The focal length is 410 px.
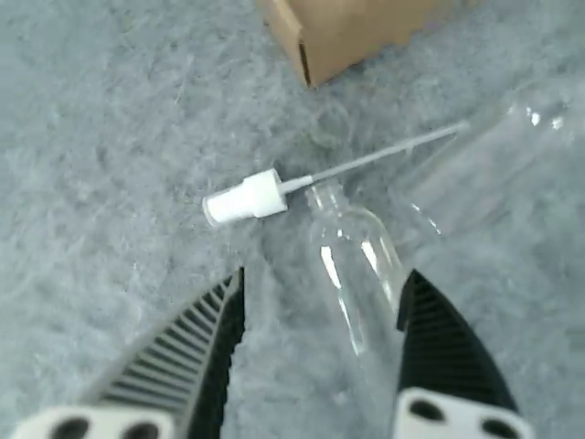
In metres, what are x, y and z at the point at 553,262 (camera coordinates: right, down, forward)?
(0.125, 0.019, 0.197)

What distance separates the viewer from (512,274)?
200 millimetres

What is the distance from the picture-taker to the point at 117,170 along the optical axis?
0.246 m

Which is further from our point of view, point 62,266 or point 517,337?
point 62,266

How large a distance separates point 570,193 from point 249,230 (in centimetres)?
16.1

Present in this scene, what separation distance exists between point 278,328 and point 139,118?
14.8 centimetres

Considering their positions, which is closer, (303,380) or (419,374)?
(419,374)

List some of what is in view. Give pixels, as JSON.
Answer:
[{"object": "clear bottle", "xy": [494, 165]}]

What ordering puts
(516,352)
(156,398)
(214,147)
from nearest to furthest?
(156,398) < (516,352) < (214,147)

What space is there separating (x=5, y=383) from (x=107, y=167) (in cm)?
14.1

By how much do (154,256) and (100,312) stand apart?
4.6 cm

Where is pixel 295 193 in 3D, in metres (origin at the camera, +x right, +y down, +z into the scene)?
(0.002, -0.016, 0.224)

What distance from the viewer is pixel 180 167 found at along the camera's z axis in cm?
23.9

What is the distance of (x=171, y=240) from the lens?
236mm

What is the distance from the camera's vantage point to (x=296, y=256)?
0.723 feet

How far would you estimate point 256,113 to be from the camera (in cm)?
23.6

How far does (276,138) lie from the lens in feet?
0.760

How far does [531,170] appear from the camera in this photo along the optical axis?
20.3cm
